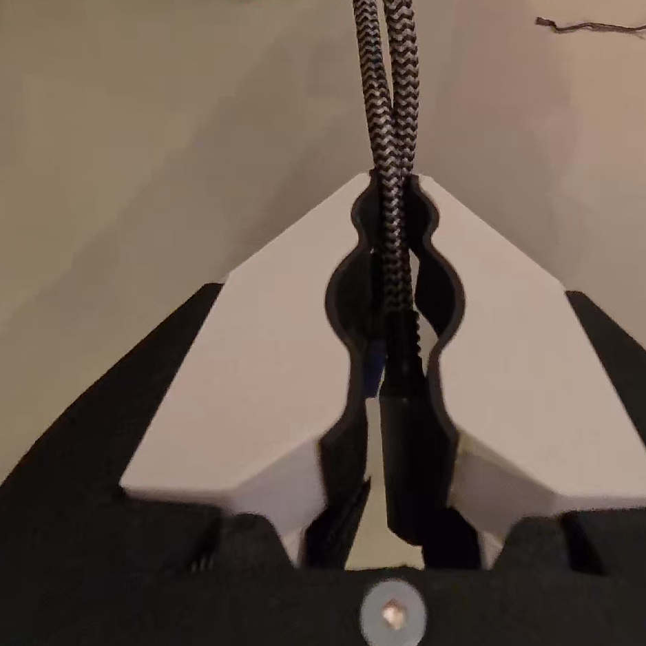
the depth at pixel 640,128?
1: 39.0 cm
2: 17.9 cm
2: 17.9 cm
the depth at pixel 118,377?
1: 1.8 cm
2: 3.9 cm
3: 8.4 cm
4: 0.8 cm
3: 8.4 cm
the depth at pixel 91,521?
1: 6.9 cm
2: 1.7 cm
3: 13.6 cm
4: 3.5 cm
1: 6.9 cm
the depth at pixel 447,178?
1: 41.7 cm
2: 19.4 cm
2: 19.4 cm
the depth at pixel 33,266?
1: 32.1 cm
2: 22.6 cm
2: 22.6 cm
